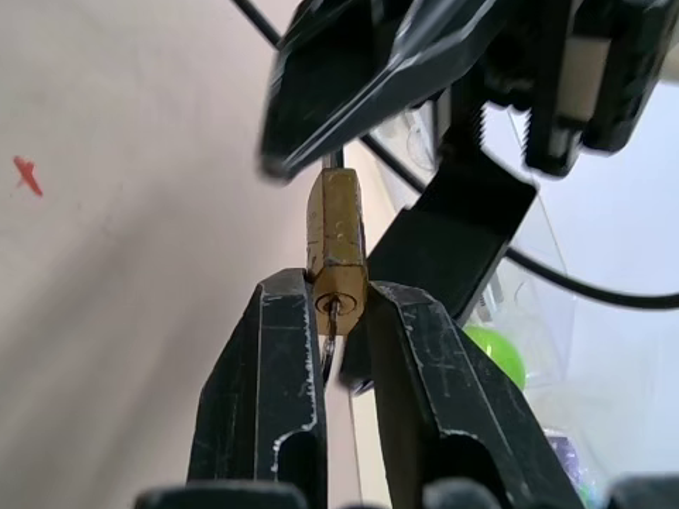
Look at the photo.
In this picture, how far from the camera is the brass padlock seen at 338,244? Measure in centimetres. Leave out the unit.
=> 10.1
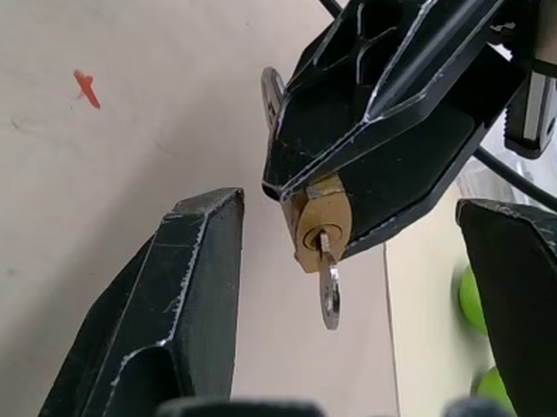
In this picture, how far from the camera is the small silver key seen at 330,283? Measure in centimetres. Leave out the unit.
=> 11.2
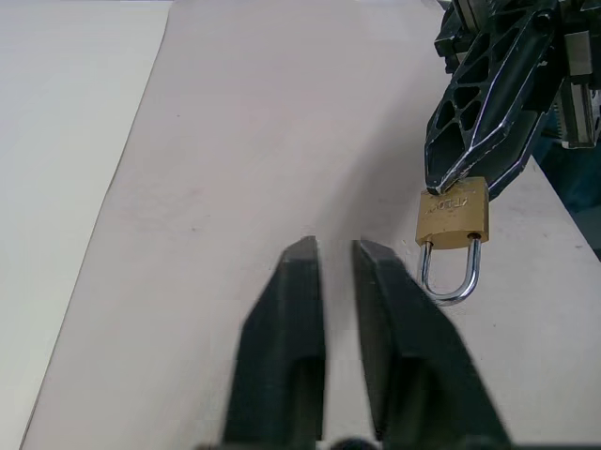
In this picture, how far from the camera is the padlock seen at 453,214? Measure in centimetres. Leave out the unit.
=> 12.3
